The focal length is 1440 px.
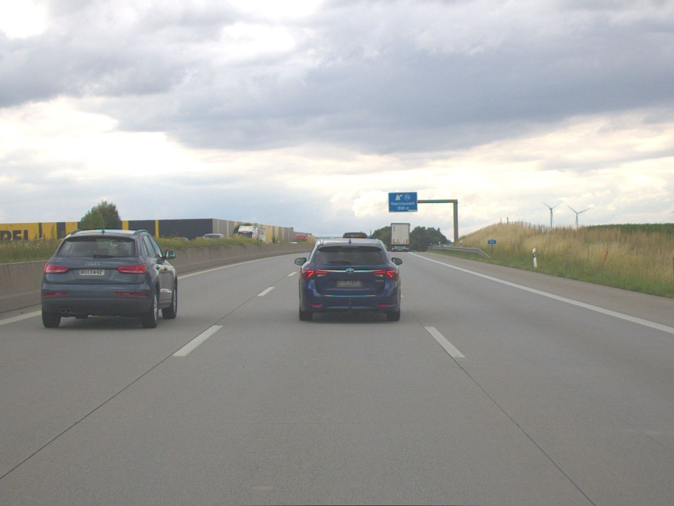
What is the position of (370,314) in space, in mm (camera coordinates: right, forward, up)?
(524, 22853, -964)

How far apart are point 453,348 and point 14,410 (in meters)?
8.11

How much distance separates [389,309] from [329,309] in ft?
3.10

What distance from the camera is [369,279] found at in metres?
22.8

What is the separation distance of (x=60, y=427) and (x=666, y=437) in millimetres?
4661

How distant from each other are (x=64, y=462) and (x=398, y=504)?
8.37 ft

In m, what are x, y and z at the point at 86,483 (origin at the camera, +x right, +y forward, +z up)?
(-1.53, 8.83, -1.39)

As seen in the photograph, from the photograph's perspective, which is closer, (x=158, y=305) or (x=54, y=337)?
(x=54, y=337)

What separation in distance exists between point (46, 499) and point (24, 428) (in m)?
2.98

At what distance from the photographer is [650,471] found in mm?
9380

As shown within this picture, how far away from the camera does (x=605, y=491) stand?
28.0 ft

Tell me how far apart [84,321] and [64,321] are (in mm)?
339

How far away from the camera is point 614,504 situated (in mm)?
8233

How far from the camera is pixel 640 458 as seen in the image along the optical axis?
32.1 feet

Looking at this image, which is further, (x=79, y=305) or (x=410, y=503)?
(x=79, y=305)

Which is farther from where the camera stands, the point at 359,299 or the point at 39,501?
the point at 359,299

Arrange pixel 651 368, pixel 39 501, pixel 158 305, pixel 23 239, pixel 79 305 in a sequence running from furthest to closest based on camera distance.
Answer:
pixel 23 239 → pixel 158 305 → pixel 79 305 → pixel 651 368 → pixel 39 501

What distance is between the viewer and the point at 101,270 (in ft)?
66.9

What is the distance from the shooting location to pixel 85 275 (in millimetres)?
20435

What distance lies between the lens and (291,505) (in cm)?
811

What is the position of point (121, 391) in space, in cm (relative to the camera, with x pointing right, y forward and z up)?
(-206, 1380, -132)

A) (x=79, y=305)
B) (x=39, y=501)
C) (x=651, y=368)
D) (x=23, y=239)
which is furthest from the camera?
(x=23, y=239)

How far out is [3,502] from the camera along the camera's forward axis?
823 cm
